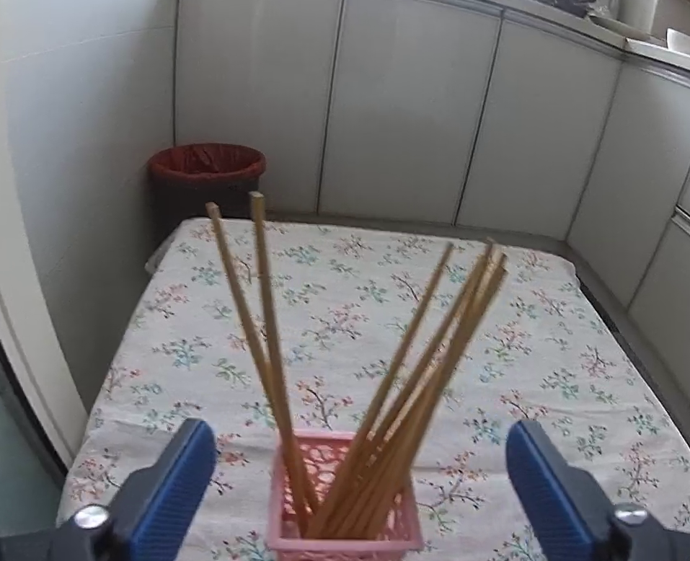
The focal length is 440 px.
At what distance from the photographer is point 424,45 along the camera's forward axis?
97.1 cm

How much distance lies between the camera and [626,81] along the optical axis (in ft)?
3.212

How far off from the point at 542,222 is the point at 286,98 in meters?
0.840

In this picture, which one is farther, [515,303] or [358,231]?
[358,231]

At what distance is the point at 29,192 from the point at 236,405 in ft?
1.231

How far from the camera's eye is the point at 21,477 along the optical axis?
278mm

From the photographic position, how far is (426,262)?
1.970 feet

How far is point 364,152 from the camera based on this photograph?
1.122m

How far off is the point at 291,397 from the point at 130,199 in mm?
631

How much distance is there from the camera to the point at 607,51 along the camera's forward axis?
0.968 m

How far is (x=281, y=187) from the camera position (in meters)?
1.159

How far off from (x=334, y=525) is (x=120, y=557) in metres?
0.199

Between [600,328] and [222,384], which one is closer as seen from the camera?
[222,384]

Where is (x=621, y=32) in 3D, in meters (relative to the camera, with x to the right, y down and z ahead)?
(0.812, -0.762, 0.984)

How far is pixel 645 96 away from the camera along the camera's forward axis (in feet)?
2.982

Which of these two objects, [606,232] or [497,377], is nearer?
[497,377]

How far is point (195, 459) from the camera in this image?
9.8 centimetres

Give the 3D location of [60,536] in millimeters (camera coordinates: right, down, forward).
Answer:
(-55, 47, 60)

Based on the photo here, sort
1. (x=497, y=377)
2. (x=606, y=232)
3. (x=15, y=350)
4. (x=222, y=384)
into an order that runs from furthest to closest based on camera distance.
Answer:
(x=606, y=232) > (x=497, y=377) > (x=222, y=384) > (x=15, y=350)

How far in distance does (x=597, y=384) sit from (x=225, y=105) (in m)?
0.998

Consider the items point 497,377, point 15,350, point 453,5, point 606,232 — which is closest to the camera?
point 15,350

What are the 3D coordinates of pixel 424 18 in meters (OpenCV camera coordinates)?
(0.186, -0.641, 0.932)

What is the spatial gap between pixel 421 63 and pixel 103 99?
73.8cm
